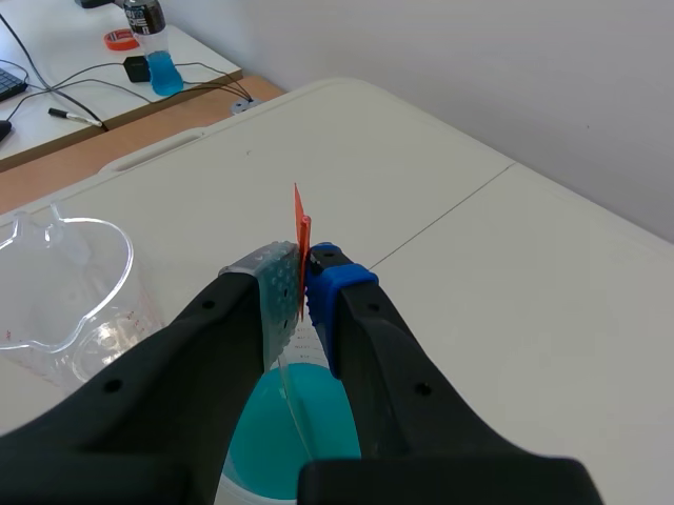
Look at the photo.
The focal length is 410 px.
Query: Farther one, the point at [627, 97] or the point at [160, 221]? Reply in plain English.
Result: Of the pair the point at [627, 97] and the point at [160, 221], the one farther out is the point at [627, 97].
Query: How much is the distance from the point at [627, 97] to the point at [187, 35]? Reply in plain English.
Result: The segment joining the point at [627, 97] and the point at [187, 35] has a length of 108.0 cm.
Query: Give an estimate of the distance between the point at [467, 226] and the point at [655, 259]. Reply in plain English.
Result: In the real scene, the point at [467, 226] and the point at [655, 259] are separated by 15.8 cm, point to point.
